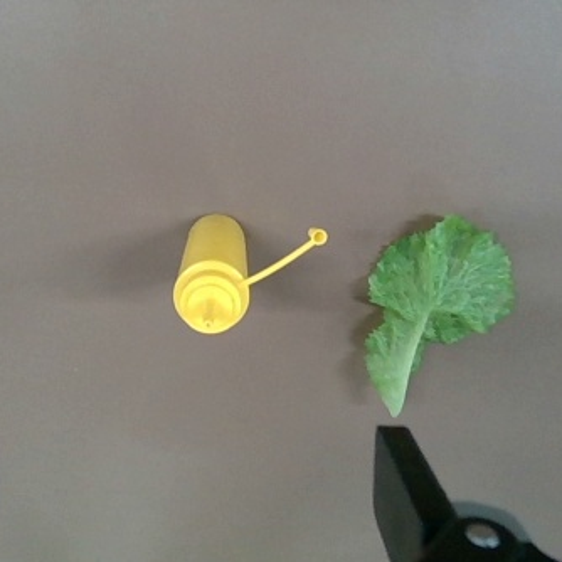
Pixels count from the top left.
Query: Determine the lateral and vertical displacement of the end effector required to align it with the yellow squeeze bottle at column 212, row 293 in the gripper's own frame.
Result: Move 0.1 centimeters to the right and 2.1 centimeters down.
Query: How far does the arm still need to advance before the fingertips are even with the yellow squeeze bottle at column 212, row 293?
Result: I'd say 22.9 centimeters.
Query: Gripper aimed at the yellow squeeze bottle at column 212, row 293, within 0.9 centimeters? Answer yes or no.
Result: No
